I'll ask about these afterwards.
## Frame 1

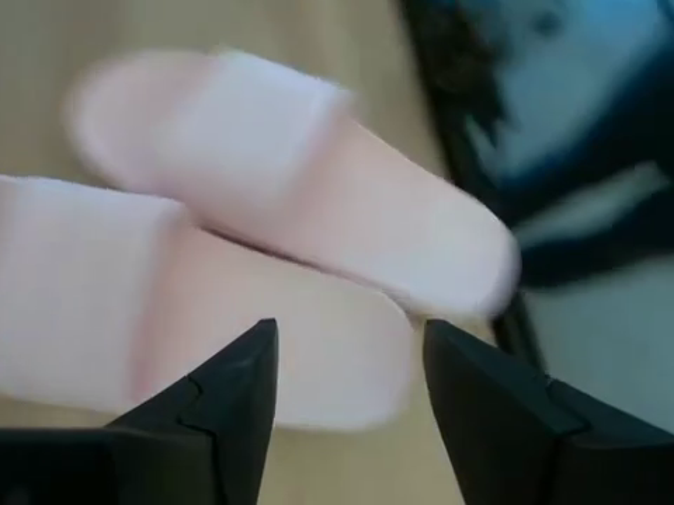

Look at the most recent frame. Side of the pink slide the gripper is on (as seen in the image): right
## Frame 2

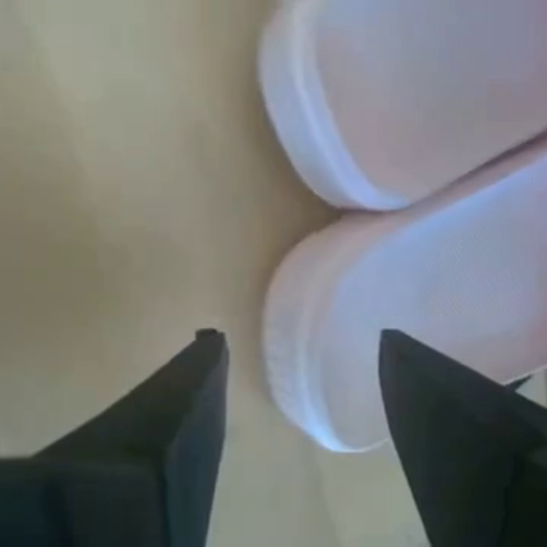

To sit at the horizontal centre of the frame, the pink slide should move left.
